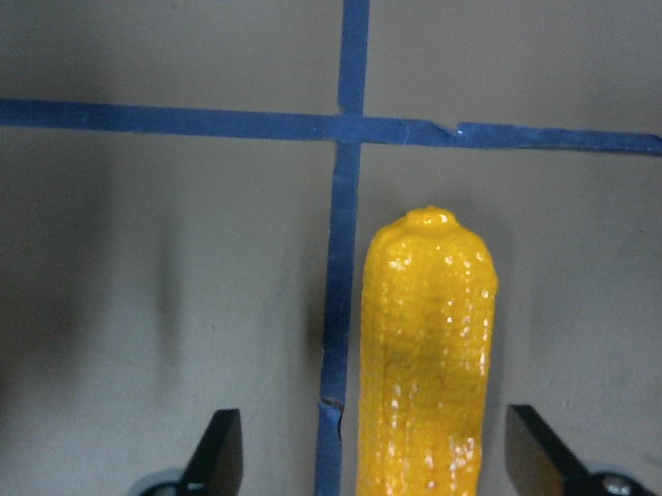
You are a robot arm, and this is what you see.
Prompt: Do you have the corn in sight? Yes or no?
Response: Yes.

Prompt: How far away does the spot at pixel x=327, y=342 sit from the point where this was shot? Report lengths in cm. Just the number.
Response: 18.7

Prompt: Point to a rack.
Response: Not visible.

